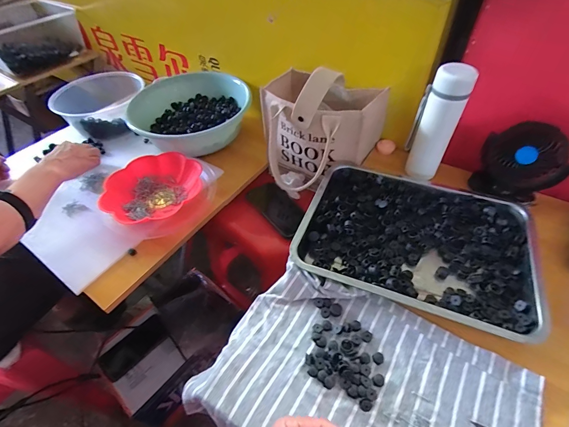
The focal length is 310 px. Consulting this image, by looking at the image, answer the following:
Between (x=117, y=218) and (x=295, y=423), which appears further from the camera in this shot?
(x=117, y=218)

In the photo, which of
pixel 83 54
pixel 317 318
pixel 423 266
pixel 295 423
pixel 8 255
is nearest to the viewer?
pixel 295 423

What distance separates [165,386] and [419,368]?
1.917ft

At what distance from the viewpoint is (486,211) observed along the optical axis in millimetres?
515

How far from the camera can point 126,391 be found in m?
0.69

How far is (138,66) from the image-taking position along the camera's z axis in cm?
118.1

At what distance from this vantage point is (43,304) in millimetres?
642

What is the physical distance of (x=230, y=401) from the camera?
0.38 metres

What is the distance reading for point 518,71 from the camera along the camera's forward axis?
50.9 cm

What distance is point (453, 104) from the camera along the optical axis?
19.72 inches

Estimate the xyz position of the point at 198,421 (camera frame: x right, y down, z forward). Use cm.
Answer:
(-23.0, 55.4, 81.5)

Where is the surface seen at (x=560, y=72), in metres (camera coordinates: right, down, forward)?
(0.436, -0.222, 0.484)

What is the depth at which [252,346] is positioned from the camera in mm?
416

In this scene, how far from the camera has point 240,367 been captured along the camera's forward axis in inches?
15.72

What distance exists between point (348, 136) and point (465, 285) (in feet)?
1.05

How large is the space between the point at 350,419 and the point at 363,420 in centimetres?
1.5

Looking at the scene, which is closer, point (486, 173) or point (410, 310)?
point (410, 310)

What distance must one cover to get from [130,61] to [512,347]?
52.49 inches

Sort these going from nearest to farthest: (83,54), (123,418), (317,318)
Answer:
(317,318), (123,418), (83,54)

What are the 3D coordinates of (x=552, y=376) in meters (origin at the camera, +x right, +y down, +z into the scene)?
(0.333, 0.202, 0.380)

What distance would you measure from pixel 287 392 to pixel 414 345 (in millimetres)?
178

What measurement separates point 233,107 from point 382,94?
1.314 ft

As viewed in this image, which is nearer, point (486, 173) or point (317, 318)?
point (317, 318)
